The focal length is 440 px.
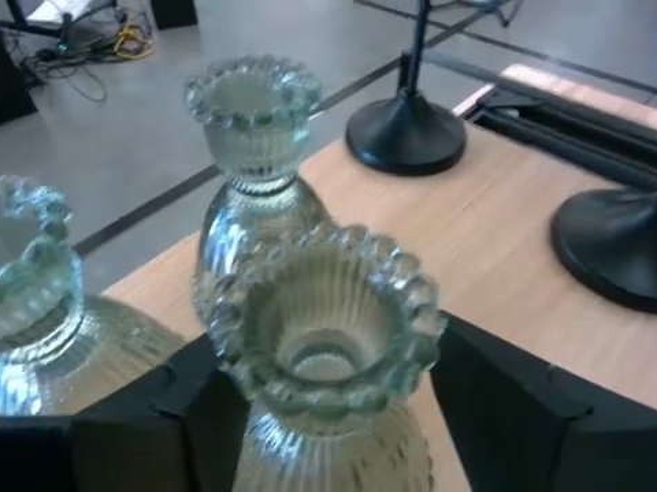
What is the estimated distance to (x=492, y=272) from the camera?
20.4 cm

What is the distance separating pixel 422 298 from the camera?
7.9cm

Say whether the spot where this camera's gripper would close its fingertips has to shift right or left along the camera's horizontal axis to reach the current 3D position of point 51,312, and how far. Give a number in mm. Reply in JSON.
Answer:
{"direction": "left", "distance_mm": 67}

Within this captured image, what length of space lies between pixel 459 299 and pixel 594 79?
2.72 meters

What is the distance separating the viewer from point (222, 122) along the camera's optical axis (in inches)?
4.75

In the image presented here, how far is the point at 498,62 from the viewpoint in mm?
2496

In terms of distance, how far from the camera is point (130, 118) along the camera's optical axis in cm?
205.7

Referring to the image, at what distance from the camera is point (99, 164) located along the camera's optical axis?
182.5cm

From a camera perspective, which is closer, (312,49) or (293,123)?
(293,123)

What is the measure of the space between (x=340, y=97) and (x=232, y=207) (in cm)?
217.5

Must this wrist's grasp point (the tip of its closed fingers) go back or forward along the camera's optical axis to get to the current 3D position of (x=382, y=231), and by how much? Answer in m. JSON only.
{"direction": "forward", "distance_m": 0.109}

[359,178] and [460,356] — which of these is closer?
[460,356]

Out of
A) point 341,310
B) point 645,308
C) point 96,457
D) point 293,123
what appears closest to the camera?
point 96,457

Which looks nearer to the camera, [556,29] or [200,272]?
[200,272]

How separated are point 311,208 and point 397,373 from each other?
0.09 m

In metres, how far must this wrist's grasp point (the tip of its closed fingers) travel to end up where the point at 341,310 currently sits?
0.02

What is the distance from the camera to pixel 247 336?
3.05 inches

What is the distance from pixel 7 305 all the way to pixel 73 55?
2892 millimetres

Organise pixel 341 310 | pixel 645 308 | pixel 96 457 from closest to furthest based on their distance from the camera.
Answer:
pixel 96 457, pixel 341 310, pixel 645 308

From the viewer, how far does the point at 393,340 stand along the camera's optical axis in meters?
0.08

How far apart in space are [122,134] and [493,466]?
2199mm

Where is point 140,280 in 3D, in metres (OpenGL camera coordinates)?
(-0.083, -0.015, -0.190)

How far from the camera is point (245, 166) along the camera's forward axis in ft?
0.43

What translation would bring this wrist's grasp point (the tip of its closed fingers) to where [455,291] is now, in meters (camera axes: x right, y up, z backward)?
(0.051, 0.000, -0.086)

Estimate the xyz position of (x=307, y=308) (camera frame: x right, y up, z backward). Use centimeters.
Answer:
(-0.4, -1.2, -8.7)

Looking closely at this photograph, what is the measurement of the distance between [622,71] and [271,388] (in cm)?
297.4

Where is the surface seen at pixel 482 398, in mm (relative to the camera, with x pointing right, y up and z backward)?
(28, -27, -81)
